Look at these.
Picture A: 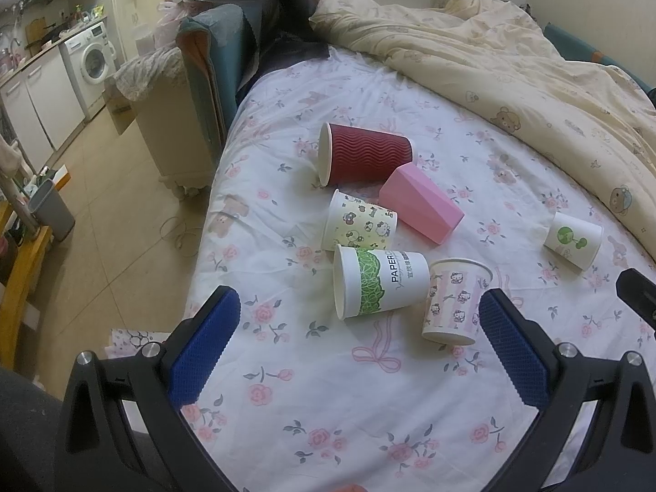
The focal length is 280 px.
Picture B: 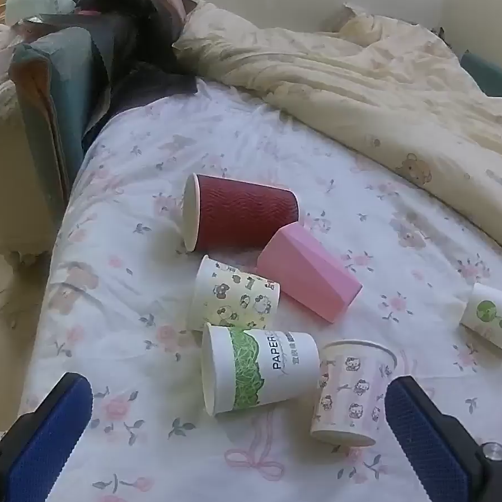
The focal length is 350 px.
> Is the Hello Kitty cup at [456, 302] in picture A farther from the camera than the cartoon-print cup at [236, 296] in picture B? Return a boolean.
false
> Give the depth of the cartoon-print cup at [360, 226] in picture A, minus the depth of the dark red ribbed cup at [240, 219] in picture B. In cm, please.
-7 centimeters
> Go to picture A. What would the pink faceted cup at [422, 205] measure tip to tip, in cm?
10 centimeters
